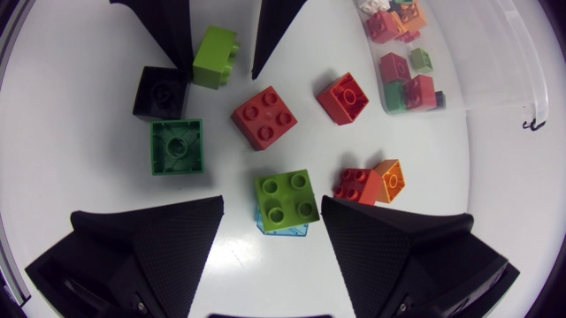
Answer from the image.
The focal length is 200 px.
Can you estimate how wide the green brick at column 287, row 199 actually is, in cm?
3.1cm
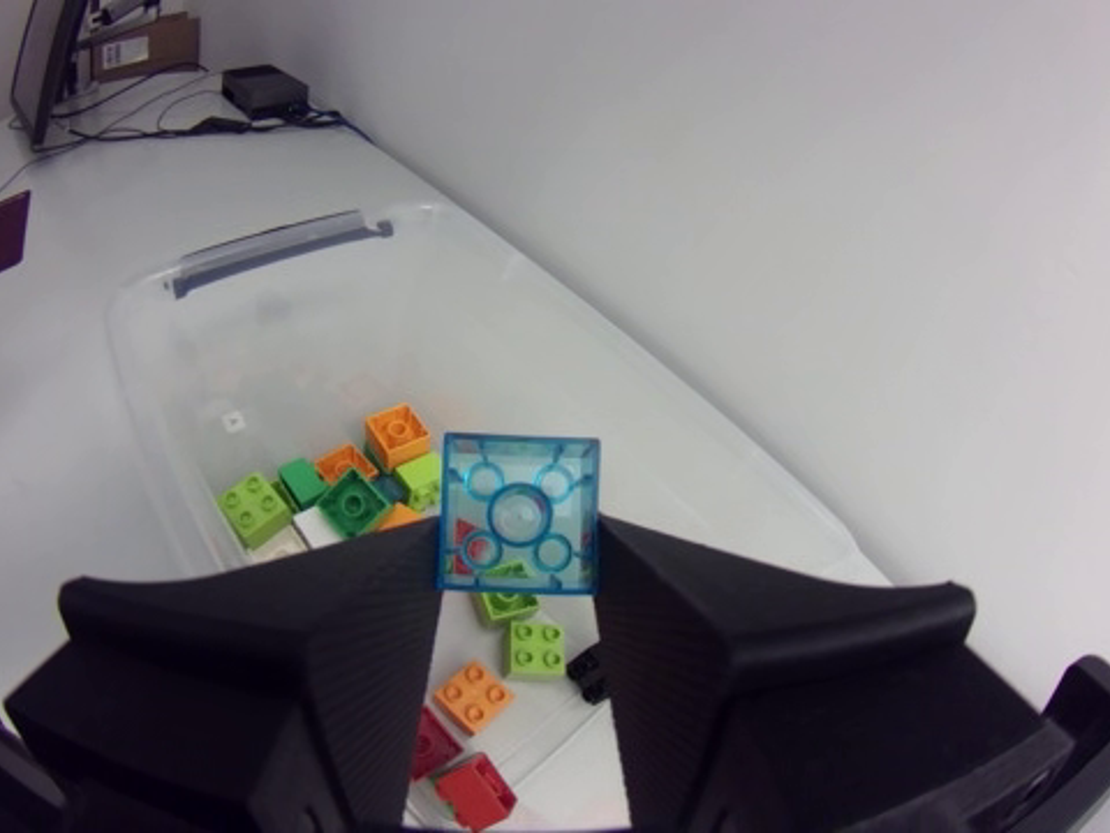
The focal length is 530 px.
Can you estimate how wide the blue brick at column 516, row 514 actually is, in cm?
3.0cm
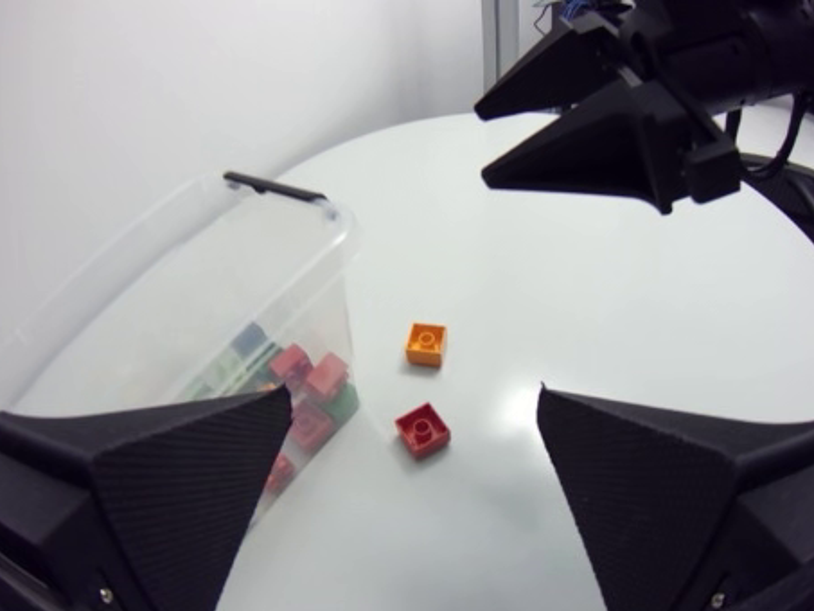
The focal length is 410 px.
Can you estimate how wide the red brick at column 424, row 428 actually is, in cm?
3.5cm
